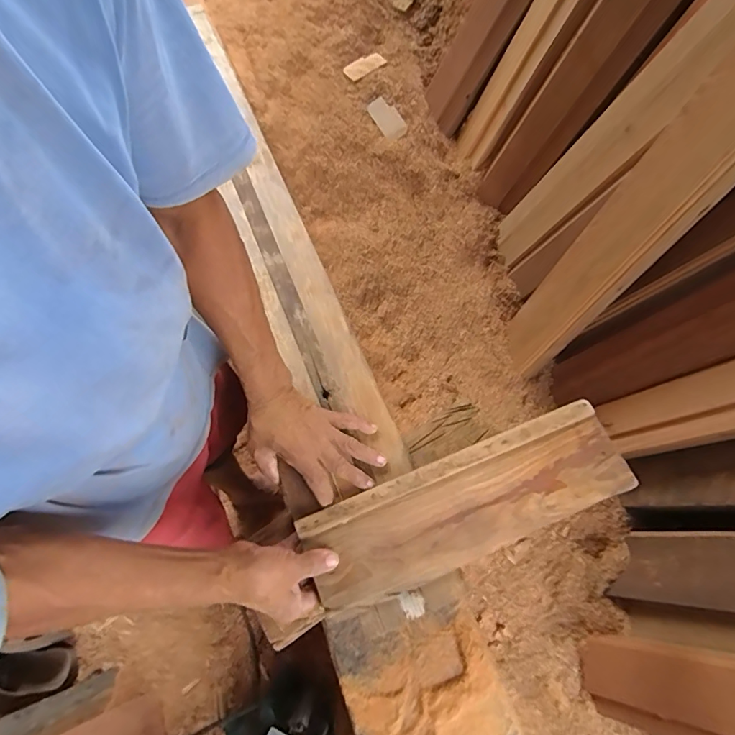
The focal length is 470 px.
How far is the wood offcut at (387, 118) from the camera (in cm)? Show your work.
Edge pixels: (374, 99), (400, 137)
Physical size ≈ 10.4 cm
Size in the image = sqrt((400 - 374)^2 + (137 - 99)^2) = 46 px
Depth = focal length * physical size / size in the image = 470 * 10.4 / 46 = 106.3 cm
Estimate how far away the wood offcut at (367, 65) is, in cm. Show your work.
Edge pixels: (346, 77), (381, 55)
Physical size ≈ 9.4 cm
Size in the image = sqrt((381 - 346)^2 + (77 - 55)^2) = 41 px
Depth = focal length * physical size / size in the image = 470 * 9.4 / 41 = 107.8 cm
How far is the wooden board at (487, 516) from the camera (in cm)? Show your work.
Edge pixels: (314, 581), (617, 451)
Physical size ≈ 38.7 cm
Size in the image = sqrt((617 - 314)^2 + (581 - 451)^2) = 330 px
Depth = focal length * physical size / size in the image = 470 * 38.7 / 330 = 55.1 cm
